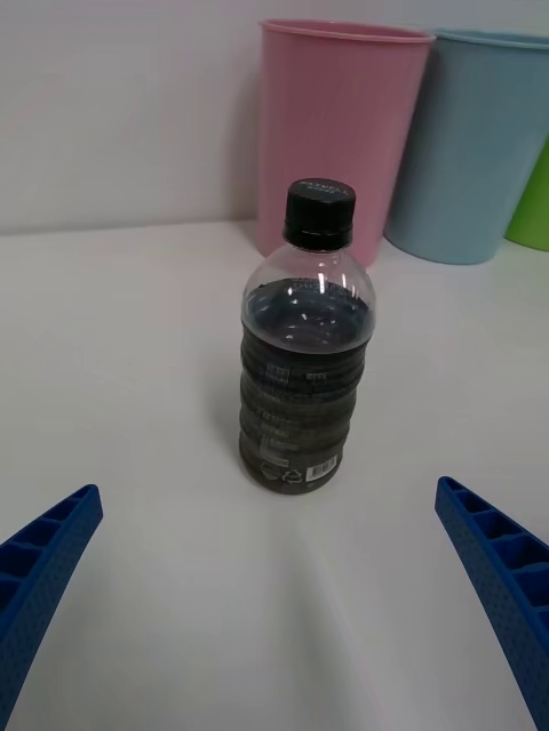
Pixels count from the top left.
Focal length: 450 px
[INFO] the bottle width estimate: 6.4 cm.
